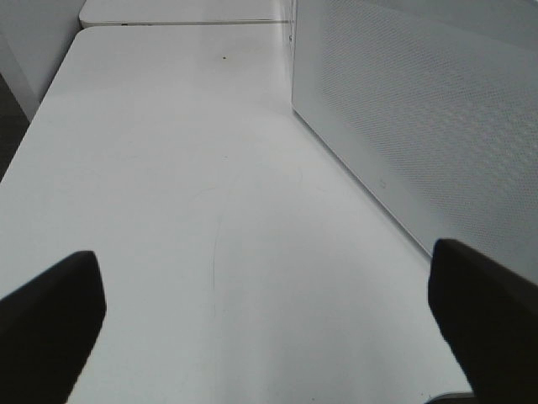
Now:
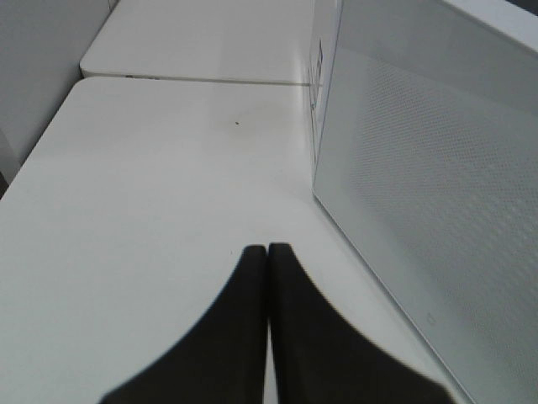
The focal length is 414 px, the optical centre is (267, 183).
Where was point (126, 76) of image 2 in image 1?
[122, 24]
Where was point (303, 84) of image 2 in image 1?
[282, 21]
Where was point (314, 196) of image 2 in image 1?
[293, 110]
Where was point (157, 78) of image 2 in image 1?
[149, 25]
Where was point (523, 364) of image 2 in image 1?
[443, 197]
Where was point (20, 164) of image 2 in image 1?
[39, 103]
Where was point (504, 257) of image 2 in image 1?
[424, 115]
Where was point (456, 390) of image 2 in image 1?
[405, 238]
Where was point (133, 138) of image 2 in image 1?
[133, 75]
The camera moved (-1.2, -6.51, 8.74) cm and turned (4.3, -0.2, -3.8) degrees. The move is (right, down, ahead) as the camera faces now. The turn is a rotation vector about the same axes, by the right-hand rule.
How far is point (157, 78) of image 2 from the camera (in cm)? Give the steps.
Match in image 1: (149, 25)
Lens distortion: small
With the camera's turn undone = (149, 25) rotated by (-4.3, 0.2, 3.8) degrees = (163, 53)
Parallax in y = 53 - 78 = -25 px
Pixels from centre = 53 - 183 = -130 px
Depth = (focal length · move down - pixels from centre · move ahead) / parallax = (414 · (-6.51) - (-130) · 8.74) / (-25) = (-2695.14 - (-1136.2)) / (-25) = -1558.94 / (-25) = 62.4 cm
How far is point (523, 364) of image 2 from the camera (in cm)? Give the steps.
Match in image 1: (443, 197)
Lens distortion: small
With the camera's turn undone = (443, 197) rotated by (-4.3, 0.2, 3.8) degrees = (443, 240)
Parallax in y = 240 - 364 = -124 px
Pixels from centre = 240 - 183 = 57 px
Depth = (focal length · move down - pixels from centre · move ahead) / parallax = (414 · (-6.51) - 57 · 8.74) / (-124) = (-2695.14 - 498.18) / (-124) = -3193.32 / (-124) = 25.8 cm
